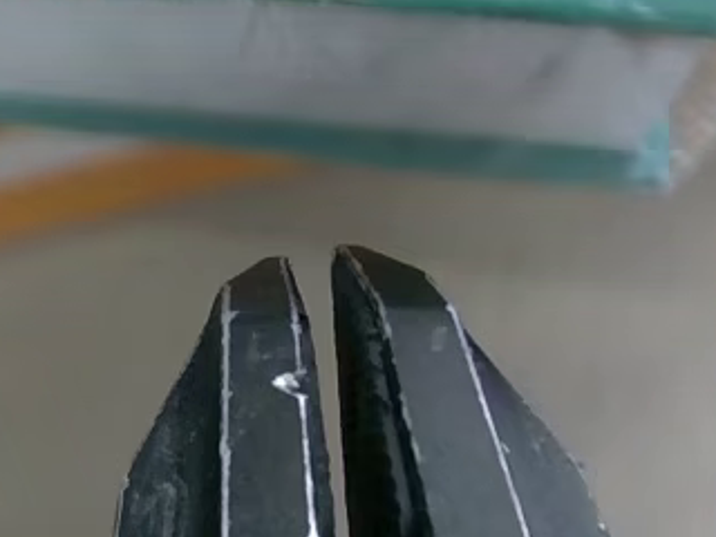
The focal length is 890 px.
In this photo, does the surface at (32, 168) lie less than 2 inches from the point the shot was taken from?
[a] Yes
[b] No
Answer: b
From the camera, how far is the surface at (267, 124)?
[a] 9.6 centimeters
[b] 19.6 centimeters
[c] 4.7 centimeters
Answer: a
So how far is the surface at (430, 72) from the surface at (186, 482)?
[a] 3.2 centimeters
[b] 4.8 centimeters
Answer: b
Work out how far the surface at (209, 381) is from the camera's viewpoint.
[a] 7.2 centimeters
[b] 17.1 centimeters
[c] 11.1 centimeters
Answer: a
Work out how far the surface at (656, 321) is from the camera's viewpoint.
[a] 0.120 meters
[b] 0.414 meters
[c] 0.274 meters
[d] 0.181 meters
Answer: a
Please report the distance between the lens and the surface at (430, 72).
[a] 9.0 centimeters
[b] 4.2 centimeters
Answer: a
